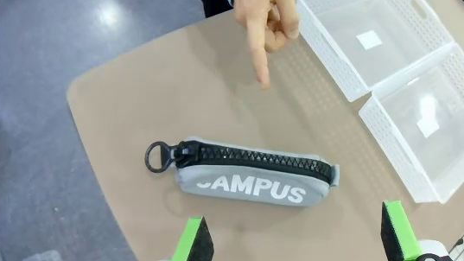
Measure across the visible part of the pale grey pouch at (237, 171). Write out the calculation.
Physical span ~ 27.0 cm
Endpoints: (145, 158), (333, 186)
Span in pixels = sqrt((333 - 145)**2 + (186 - 158)**2) = 190 px
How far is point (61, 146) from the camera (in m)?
1.210
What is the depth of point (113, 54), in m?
1.427
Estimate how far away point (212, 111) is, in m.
0.482
